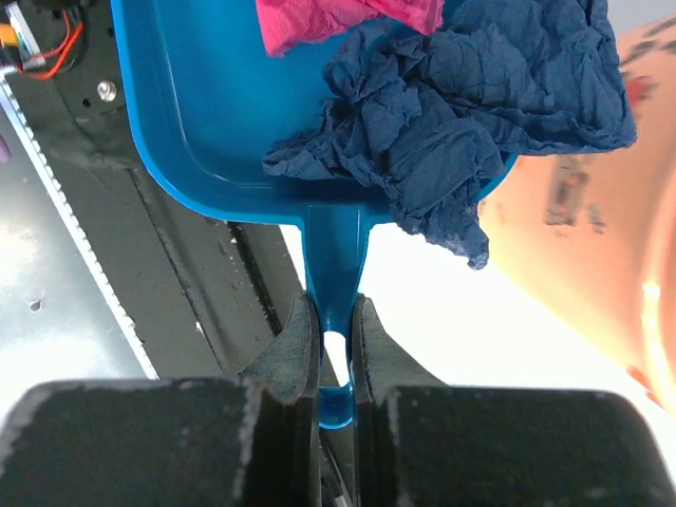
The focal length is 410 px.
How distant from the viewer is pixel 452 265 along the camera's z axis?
400 millimetres

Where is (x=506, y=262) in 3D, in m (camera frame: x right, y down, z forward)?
(0.123, 0.005, 0.309)

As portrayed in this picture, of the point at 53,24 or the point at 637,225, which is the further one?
the point at 53,24

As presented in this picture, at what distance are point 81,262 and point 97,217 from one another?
45 millimetres

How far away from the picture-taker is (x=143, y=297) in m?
0.37

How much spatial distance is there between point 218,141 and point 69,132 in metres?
0.28

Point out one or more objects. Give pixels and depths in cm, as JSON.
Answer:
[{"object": "magenta scrap", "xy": [338, 20], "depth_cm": 11.8}, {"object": "crumpled dark blue scrap", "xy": [466, 116], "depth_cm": 12.6}, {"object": "orange bucket", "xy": [592, 211], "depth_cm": 18.6}, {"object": "dustpan", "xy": [211, 137], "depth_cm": 13.3}]

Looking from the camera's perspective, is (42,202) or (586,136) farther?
(42,202)

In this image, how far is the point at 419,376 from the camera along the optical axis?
0.08 metres

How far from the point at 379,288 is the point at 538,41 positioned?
29.9 cm

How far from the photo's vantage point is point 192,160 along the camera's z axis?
133 mm

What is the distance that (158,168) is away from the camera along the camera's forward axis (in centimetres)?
11.9

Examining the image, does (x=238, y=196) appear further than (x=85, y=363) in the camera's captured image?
No

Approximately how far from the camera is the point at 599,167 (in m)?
0.18

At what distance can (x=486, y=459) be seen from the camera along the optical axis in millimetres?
29

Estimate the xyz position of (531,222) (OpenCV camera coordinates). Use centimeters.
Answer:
(11.2, -2.0, 24.3)

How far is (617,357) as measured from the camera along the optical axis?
0.20 metres

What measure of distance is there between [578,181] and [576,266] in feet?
0.14
